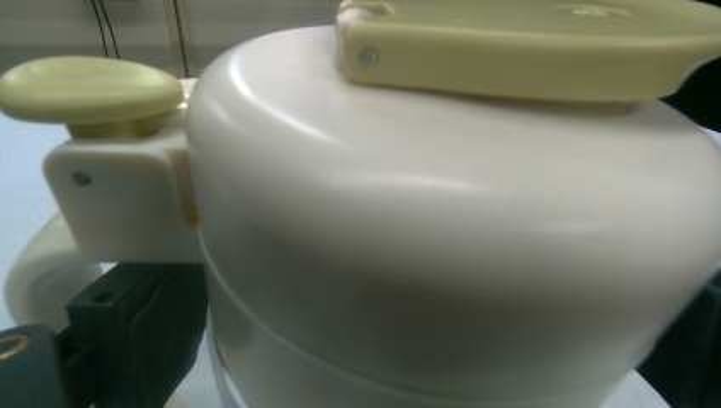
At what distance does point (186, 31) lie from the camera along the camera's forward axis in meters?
1.29

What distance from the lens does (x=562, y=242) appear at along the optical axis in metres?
0.04

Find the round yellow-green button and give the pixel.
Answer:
[90,90]

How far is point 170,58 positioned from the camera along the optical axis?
130.0 centimetres

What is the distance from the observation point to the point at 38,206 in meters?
0.19

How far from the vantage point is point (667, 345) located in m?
0.06

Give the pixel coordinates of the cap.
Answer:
(442,247)

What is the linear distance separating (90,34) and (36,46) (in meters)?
0.14

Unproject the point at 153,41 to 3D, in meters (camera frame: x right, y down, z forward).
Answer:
(-0.703, -0.553, 1.244)

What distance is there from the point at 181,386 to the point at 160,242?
83mm

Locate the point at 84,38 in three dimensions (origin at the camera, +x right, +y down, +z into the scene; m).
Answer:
(-0.850, -0.510, 1.124)

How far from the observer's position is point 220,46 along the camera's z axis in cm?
136.9

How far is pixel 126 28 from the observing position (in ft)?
3.87

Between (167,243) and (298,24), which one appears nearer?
(167,243)

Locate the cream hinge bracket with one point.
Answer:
[119, 204]

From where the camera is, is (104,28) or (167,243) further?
(104,28)

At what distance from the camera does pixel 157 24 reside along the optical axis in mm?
1226

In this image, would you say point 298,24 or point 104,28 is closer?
point 104,28

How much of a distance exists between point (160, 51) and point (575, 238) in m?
1.52
